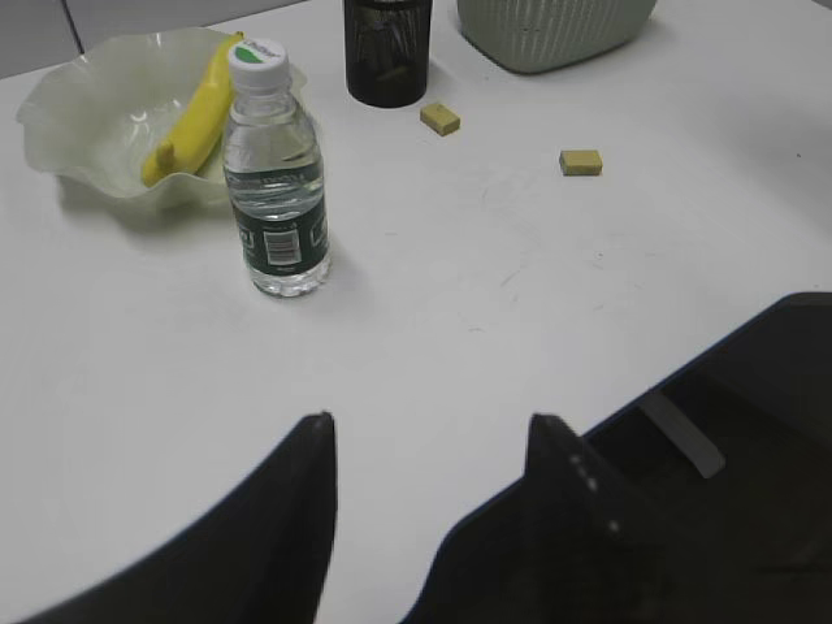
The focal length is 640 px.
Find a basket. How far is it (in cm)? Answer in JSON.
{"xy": [529, 35], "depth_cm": 60.3}
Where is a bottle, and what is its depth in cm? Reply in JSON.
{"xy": [273, 165], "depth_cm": 36.0}
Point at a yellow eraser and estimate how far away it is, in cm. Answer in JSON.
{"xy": [440, 117], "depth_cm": 57.2}
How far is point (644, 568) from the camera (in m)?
0.071
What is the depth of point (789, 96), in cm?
63.7
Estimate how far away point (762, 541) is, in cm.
102.9
